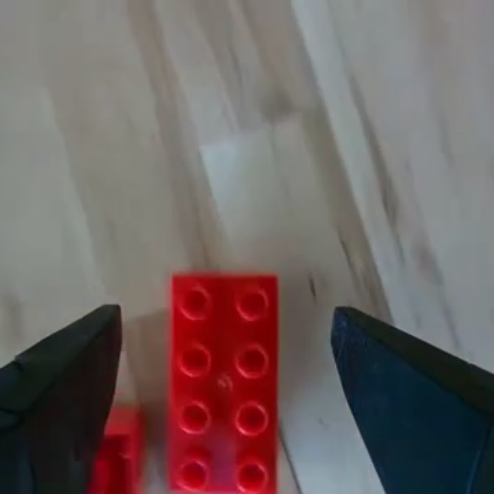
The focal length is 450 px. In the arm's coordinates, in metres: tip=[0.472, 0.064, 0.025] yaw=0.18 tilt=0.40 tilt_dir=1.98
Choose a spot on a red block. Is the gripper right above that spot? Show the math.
Red block: at (224, 303)
Going straight down, the gripper lands at: (236, 322)
Offset right in the picture ≈ -0.003 m
Offset up in the picture ≈ 0.006 m
Picture right, in the arm's axes = (cos(yaw), sin(yaw)) = (cos(0.18), sin(0.18)) = (0.984, 0.179)
Picture up, in the arm's axes = (-sin(yaw), cos(yaw)) = (-0.179, 0.984)
Move = offset right * picture right + offset up * picture up = -0.003 * (0.984, 0.179) + 0.006 * (-0.179, 0.984) = (-0.004, 0.005) m
Target = tip + move = (0.472, 0.064) + (-0.004, 0.005) = (0.468, 0.069) m
Length of the move = sqrt((-0.004)^2 + 0.005^2) = 0.006 m
Lined up (within 0.02 m)? 0.006 < 0.02, so yes
